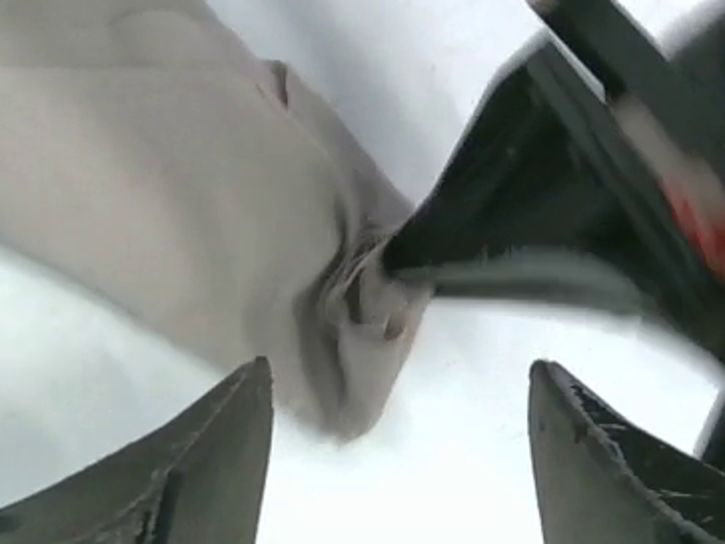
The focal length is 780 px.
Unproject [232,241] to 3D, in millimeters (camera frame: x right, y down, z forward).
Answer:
(-37, -9, 225)

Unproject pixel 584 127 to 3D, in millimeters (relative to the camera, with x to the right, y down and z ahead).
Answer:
(52, -34, 181)

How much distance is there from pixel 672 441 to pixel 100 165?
0.274 meters

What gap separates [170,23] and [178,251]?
2.63 inches

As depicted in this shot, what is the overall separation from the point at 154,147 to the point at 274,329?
61 millimetres

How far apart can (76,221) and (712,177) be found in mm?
148

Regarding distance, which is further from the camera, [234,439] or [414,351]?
[414,351]

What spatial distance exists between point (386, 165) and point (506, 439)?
107 millimetres

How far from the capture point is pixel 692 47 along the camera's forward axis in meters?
0.170

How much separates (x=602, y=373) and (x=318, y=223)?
5.99 inches

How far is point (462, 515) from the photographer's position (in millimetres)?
261

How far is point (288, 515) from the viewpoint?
0.220 meters

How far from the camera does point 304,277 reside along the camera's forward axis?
238mm

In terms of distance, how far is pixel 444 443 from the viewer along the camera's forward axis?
262 mm

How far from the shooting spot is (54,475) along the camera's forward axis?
18.5 centimetres

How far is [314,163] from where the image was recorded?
0.808ft

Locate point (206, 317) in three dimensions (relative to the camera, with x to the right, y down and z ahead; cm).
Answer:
(-4.2, 1.2, 21.6)

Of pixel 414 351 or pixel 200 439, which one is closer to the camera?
pixel 200 439

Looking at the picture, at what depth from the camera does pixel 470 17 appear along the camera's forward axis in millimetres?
314

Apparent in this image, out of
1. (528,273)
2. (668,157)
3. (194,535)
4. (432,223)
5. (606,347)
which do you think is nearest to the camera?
(194,535)

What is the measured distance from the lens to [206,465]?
102 mm

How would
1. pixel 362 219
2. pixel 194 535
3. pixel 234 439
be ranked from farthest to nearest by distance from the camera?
pixel 362 219, pixel 234 439, pixel 194 535

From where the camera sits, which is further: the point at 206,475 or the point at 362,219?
the point at 362,219
